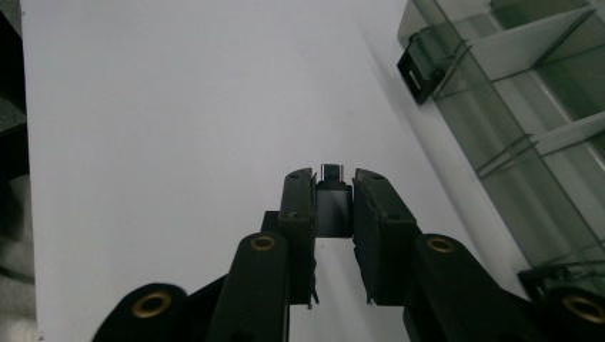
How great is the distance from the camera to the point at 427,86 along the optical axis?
154mm

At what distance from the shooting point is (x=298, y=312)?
0.447ft

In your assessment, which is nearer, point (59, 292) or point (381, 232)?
point (381, 232)

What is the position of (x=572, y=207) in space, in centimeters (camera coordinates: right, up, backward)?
(9.4, -1.3, -10.6)

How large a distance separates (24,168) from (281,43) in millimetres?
277

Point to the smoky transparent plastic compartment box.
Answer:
(530, 107)

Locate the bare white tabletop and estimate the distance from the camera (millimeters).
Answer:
(177, 128), 172 millimeters

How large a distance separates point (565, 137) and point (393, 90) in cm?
8.2

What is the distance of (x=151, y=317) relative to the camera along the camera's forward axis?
0.171 feet

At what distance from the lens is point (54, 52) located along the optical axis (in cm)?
19.5

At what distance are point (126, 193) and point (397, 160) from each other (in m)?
0.141

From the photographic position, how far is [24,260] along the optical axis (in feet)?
0.749

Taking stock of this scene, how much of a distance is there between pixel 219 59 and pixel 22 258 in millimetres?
211

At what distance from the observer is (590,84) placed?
0.150m

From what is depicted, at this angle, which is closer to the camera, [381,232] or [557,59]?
[381,232]

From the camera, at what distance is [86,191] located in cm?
16.1

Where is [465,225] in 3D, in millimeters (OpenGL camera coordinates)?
(78, -26, -147)

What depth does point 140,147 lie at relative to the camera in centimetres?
16.8

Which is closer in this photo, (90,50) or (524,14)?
(524,14)
